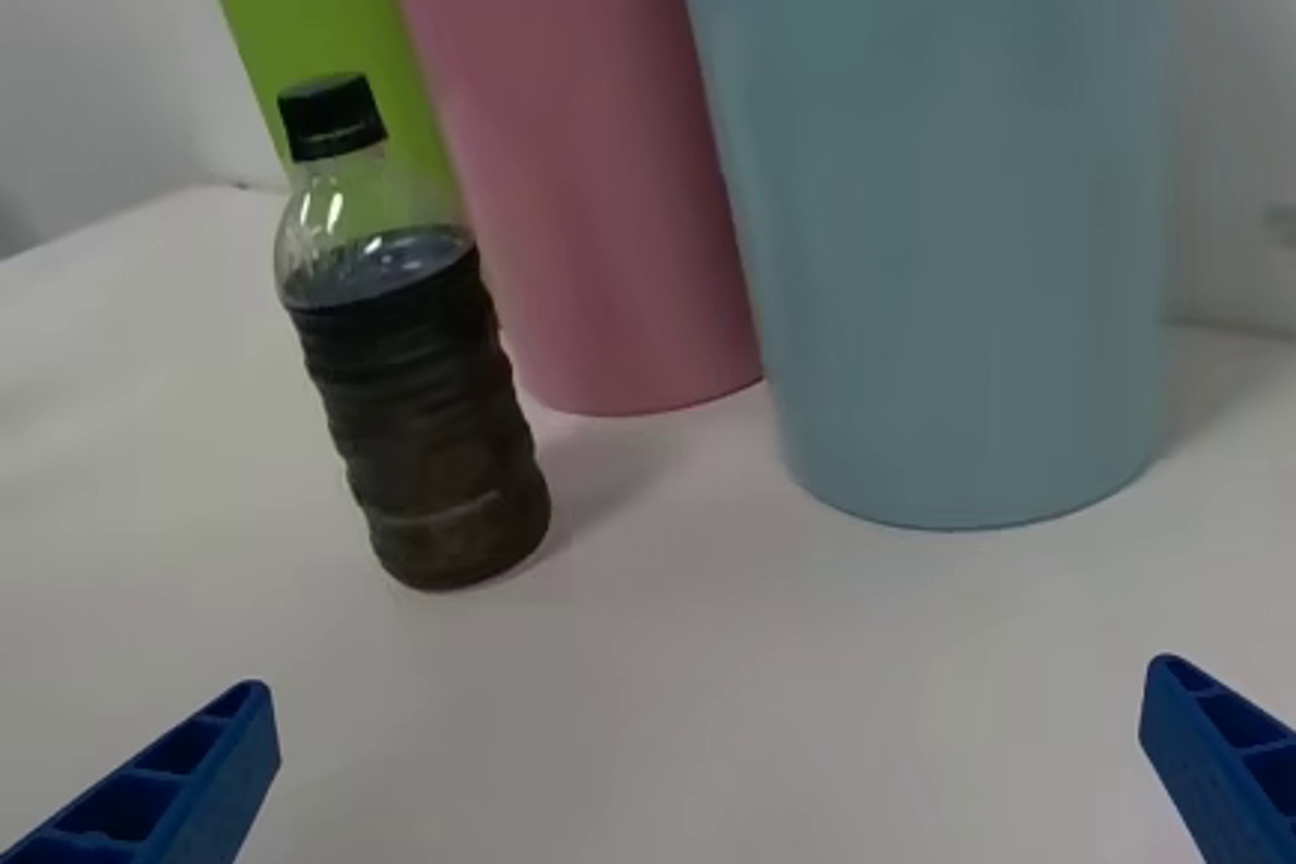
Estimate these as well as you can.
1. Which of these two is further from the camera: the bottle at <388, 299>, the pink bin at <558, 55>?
the pink bin
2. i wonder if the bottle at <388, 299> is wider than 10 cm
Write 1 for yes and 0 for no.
0
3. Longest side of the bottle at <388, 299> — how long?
about 18.3 cm
